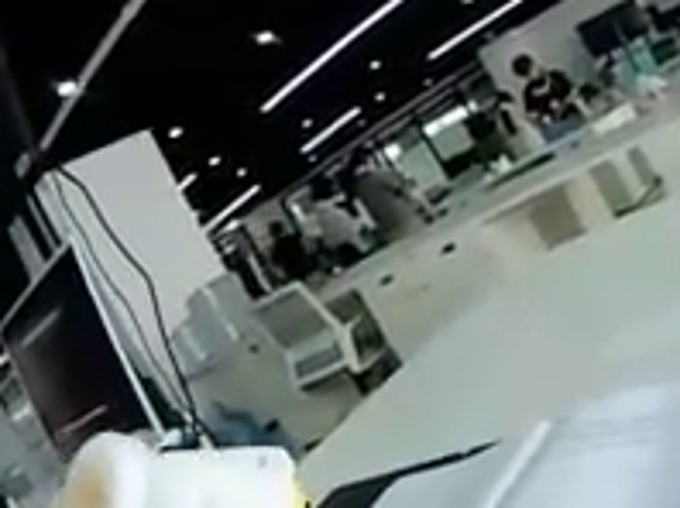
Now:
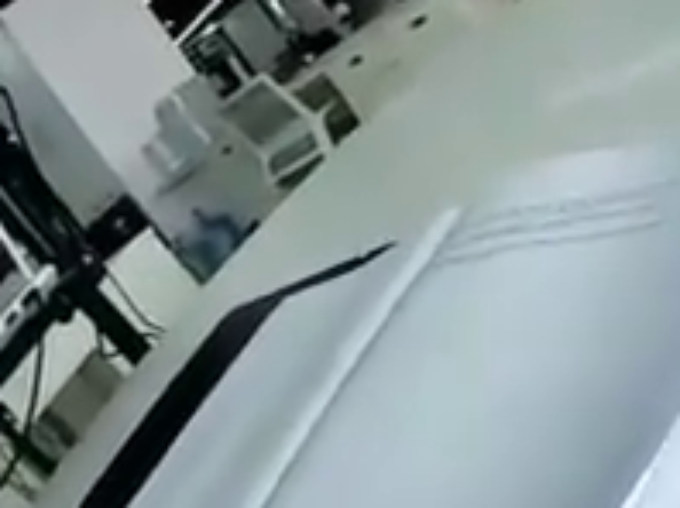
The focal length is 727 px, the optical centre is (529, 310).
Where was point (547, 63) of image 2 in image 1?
[592, 315]
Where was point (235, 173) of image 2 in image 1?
[259, 372]
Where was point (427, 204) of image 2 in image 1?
[510, 420]
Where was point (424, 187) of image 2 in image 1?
[504, 407]
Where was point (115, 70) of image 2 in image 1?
[148, 254]
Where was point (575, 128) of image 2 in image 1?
[622, 371]
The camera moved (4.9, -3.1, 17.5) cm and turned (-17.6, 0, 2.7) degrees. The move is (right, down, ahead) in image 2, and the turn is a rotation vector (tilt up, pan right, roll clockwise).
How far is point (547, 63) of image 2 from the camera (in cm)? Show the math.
In image 1: (592, 315)
Lens distortion: too large to triangulate
Estimated depth: about 59.2 cm
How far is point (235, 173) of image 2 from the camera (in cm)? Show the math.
In image 1: (259, 372)
Lens distortion: too large to triangulate
Estimated depth: about 363.6 cm
